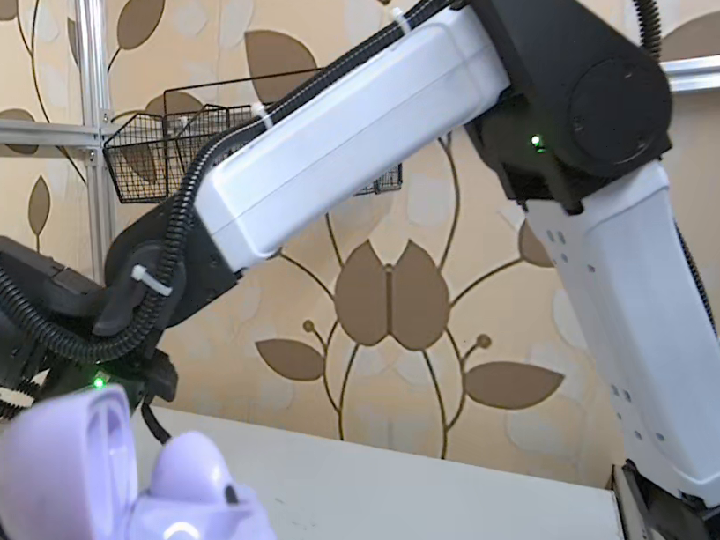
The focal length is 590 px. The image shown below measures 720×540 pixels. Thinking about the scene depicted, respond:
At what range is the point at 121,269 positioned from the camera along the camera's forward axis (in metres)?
0.30

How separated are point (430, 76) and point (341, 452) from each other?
53.3 cm

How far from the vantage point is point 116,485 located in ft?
0.26

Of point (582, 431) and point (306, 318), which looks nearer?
point (582, 431)

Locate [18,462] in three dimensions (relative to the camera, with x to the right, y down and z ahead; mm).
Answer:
(-46, 25, 71)

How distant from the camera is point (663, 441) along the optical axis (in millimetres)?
420

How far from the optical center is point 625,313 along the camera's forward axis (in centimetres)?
39.4

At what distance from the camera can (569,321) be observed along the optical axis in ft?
2.58

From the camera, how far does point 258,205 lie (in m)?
0.32

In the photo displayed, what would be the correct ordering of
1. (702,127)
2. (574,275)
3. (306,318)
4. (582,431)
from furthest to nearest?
1. (306,318)
2. (582,431)
3. (702,127)
4. (574,275)

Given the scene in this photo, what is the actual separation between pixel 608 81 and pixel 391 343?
1.743 ft

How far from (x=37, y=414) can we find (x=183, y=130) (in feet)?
2.61

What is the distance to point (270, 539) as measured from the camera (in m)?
0.07

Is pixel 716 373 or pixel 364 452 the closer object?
pixel 716 373

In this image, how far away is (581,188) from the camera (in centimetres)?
37.0

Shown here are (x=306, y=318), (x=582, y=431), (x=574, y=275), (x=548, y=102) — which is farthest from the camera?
(x=306, y=318)

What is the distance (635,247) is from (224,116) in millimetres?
583

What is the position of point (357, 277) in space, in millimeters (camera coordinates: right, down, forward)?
(-12, 10, 844)

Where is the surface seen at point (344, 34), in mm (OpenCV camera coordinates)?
(-27, -292, 799)

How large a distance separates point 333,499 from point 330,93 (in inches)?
18.21

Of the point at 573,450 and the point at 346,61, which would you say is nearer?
the point at 346,61

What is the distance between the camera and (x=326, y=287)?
2.813 feet

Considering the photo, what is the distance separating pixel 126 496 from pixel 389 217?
2.460ft
